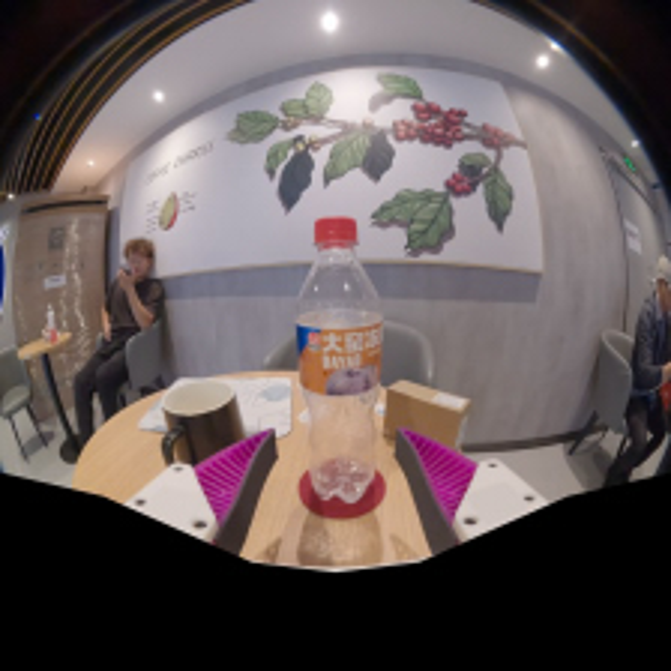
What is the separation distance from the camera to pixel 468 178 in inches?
36.75

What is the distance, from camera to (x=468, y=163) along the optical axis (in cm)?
90.8

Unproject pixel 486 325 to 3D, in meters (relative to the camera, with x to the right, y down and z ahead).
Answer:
(0.739, -0.045, 1.132)

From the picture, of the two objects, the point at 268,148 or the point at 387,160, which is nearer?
the point at 387,160

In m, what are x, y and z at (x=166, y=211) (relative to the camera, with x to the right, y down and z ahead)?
(-1.171, -0.851, 1.375)

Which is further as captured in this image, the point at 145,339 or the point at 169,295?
the point at 169,295

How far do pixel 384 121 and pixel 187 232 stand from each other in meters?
1.311

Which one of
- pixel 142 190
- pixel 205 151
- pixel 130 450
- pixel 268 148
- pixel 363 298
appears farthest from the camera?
pixel 142 190

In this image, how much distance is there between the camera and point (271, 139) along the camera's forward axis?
109.3 cm

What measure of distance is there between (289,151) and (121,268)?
1.241 m

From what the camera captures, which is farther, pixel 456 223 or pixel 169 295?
pixel 169 295

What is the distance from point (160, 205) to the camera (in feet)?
4.518

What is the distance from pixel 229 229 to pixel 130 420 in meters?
1.237

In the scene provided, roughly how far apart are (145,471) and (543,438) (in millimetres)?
1918

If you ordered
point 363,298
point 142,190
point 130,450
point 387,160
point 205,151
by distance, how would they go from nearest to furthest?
point 363,298 < point 130,450 < point 387,160 < point 205,151 < point 142,190

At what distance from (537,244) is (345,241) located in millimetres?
1288

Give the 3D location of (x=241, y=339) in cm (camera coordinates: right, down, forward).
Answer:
(-55.4, 3.3, 147.2)

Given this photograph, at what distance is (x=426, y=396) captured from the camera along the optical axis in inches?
11.33

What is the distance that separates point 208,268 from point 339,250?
1473 mm

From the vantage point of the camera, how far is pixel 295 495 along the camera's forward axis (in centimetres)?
22.8

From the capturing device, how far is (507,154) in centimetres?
82.6

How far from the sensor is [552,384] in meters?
1.093

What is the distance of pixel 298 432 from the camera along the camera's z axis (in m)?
0.343
